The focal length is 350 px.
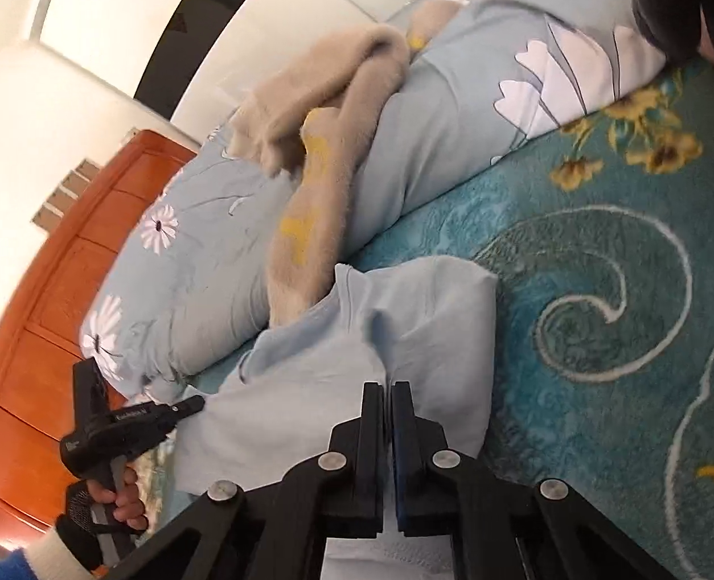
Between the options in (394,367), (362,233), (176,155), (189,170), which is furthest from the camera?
(176,155)

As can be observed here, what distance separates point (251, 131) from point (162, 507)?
580 millimetres

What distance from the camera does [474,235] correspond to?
0.187m

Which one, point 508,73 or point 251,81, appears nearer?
point 508,73

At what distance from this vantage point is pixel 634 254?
0.343 ft

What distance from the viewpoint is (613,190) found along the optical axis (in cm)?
12.3

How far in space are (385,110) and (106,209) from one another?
119.3 cm

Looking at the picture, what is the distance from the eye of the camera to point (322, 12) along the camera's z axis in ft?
3.665

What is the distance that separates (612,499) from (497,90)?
8.79 inches

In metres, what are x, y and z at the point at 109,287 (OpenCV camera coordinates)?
(-0.645, -0.012, 0.746)

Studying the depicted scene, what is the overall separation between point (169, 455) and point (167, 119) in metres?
1.663

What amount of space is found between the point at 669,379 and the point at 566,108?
0.160 metres

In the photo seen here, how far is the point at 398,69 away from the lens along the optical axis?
284 mm

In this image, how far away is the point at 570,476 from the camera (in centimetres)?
8.9

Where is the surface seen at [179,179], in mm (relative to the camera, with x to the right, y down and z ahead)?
(-558, -345, 953)

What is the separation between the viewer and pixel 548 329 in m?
0.126

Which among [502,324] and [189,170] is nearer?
[502,324]

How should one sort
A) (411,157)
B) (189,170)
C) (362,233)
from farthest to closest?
(189,170) > (362,233) > (411,157)

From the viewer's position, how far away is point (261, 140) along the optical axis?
370 mm

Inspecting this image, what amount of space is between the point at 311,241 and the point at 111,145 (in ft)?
5.286

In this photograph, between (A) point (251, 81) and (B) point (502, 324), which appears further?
(A) point (251, 81)

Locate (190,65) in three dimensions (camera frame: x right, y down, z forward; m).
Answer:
(-0.806, -1.057, 1.270)

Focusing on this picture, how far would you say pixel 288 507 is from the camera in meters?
0.061
